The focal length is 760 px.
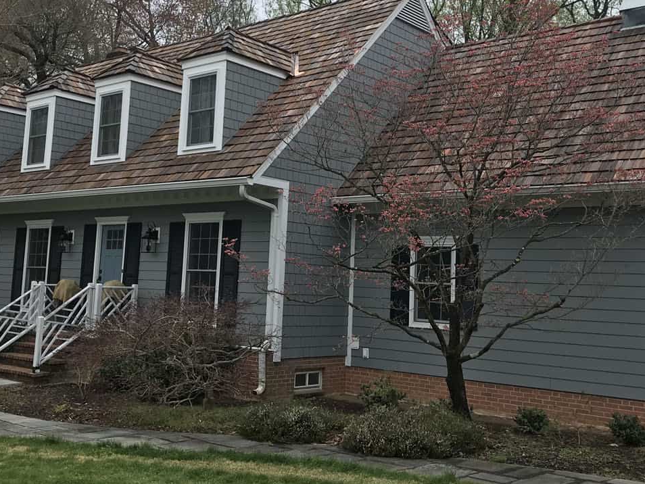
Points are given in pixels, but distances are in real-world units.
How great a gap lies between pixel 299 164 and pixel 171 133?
3.35 m

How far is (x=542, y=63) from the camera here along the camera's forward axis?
9.26 metres

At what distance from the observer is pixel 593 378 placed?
396 inches

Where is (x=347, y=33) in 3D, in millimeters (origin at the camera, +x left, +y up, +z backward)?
(-453, 3827, -13791)

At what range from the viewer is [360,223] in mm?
10568

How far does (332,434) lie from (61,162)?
32.2ft

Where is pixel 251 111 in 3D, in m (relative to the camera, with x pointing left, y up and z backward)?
(1.22, 2.25, -13.00)

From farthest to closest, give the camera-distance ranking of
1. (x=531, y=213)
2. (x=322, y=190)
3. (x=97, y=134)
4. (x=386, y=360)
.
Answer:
(x=97, y=134) → (x=386, y=360) → (x=322, y=190) → (x=531, y=213)

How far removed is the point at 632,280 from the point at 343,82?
217 inches

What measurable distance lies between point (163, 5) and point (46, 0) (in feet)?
15.7

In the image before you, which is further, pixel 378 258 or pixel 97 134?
pixel 97 134

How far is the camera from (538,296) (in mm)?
9496

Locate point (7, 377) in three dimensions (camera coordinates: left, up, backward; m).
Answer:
(5.41, -2.32, -13.27)

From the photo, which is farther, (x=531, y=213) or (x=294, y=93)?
(x=294, y=93)

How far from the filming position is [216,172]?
468 inches

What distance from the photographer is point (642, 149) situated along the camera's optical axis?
382 inches

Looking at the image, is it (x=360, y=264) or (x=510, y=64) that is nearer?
(x=510, y=64)

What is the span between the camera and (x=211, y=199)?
12.4 meters

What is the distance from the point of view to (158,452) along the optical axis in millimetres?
7929

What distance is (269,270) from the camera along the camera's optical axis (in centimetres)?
1173

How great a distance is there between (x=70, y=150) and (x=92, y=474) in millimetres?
10687

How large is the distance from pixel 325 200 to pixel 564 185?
335cm

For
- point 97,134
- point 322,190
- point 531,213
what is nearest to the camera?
point 531,213
